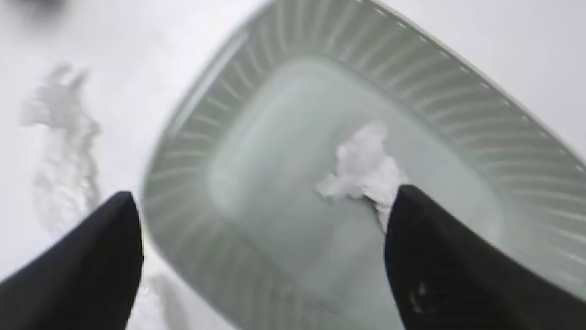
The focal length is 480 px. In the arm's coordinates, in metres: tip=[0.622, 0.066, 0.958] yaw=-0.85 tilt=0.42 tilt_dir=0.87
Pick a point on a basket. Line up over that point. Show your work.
Basket: pixel (201, 223)
Where the gripper would land: (281, 166)
Offset right in the image ~ -0.045 m
Offset up in the image ~ -0.030 m
Image right, in the arm's axes = (cos(yaw), sin(yaw)) = (cos(-0.85), sin(-0.85)) = (0.660, -0.751)
Image up, in the arm's axes = (-sin(yaw), cos(yaw)) = (0.751, 0.660)
Move = offset right * image right + offset up * image up = -0.045 * (0.660, -0.751) + (-0.030) * (0.751, 0.660) = (-0.052, 0.014) m
Goal = tip + move = (0.622, 0.066) + (-0.052, 0.014) = (0.570, 0.080) m
Length of the move = sqrt((-0.052)**2 + 0.014**2) = 0.054 m
Lined up before the move (within 0.02 m)? 0.054 >= 0.02, so no
